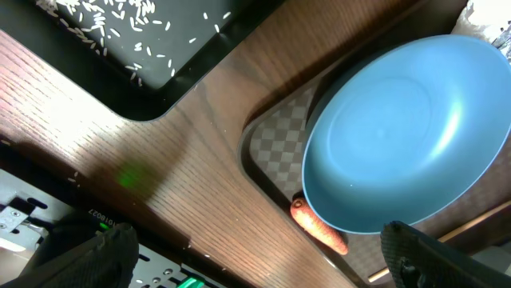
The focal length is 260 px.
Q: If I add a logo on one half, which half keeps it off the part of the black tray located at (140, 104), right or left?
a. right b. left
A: a
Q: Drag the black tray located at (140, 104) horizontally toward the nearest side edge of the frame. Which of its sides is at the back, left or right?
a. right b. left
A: a
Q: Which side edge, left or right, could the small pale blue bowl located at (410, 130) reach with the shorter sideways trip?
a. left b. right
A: b
